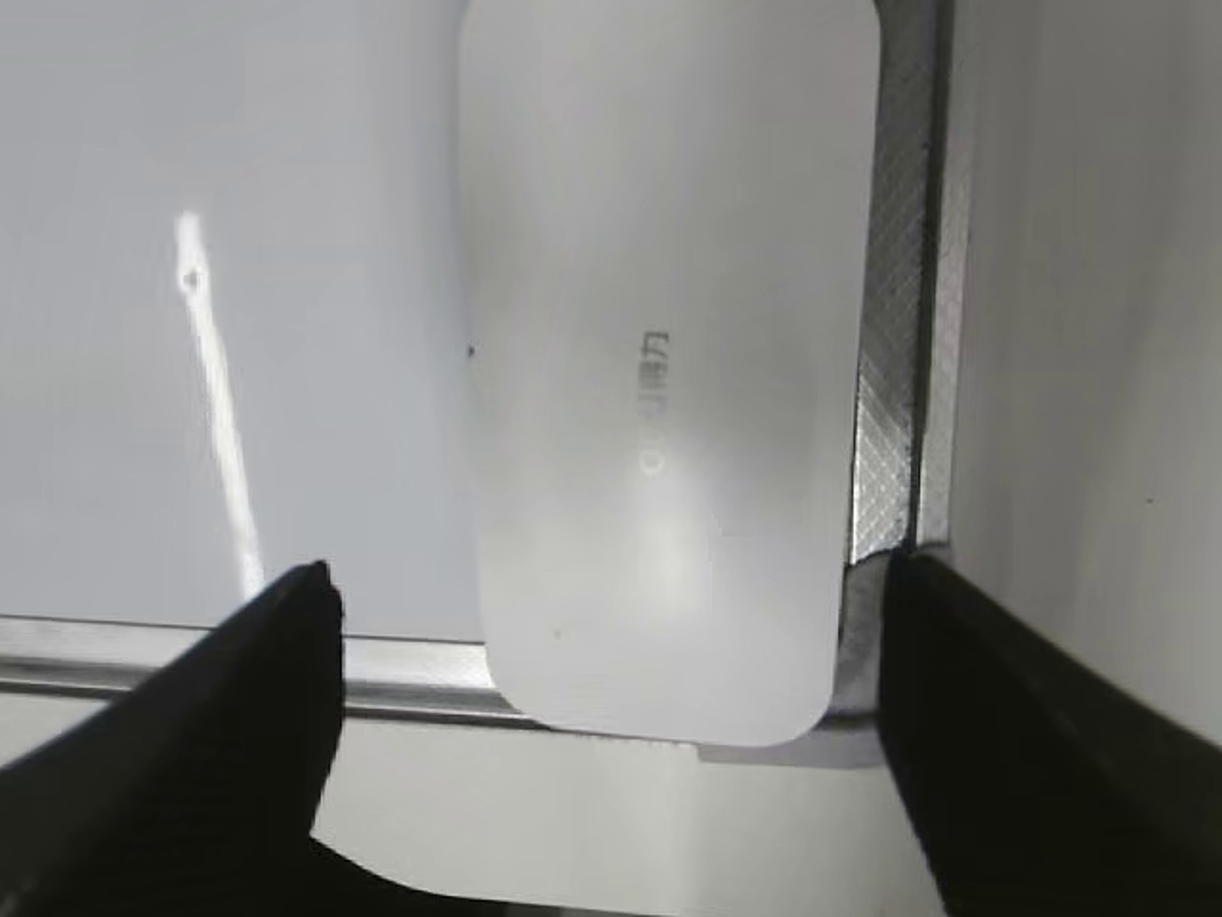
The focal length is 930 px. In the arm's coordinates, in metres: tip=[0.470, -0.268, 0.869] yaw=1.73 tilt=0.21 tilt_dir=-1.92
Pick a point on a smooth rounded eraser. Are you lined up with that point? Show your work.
Smooth rounded eraser: at (661, 363)
Going straight down, the gripper lands at: (645, 502)
Error right in the picture: about 0.003 m
Error up in the picture: about 0.024 m
Picture right, in the arm's axes = (cos(yaw), sin(yaw)) = (cos(1.73), sin(1.73)) = (-0.159, 0.987)
Picture up, in the arm's axes = (-sin(yaw), cos(yaw)) = (-0.987, -0.159)
Move = error right * picture right + error up * picture up = 0.003 * (-0.159, 0.987) + 0.024 * (-0.987, -0.159) = (-0.024, -0.001) m
Target = tip + move = (0.470, -0.268) + (-0.024, -0.001) = (0.446, -0.269) m
Distance to move = sqrt((-0.024)^2 + (-0.001)^2) = 0.024 m
Lined up (within 0.02 m)? 0.024 >= 0.02, so no
